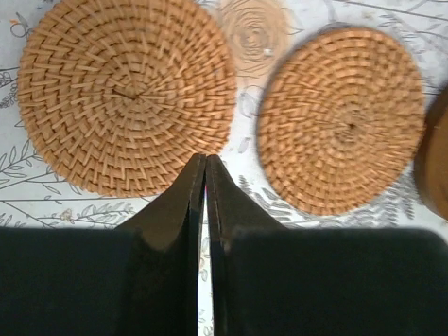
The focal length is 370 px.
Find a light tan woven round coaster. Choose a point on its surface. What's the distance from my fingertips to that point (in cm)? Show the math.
Where the fingertips would meet: at (204, 161), depth: about 14.9 cm
Light tan woven round coaster: at (128, 72), depth: about 16.2 cm
Ahead = object depth - fingertip depth = 16.2 - 14.9 = 1.3 cm
Right of the fingertips: about -3.4 cm
Down from the fingertips: about -3.7 cm
Distance = sqrt(ahead^2 + right^2 + down^2) = sqrt(1.3^2 + (-3.4)^2 + (-3.7)^2) = 5.2 cm
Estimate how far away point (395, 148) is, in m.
0.21
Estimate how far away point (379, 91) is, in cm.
20.4
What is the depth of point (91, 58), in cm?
15.6
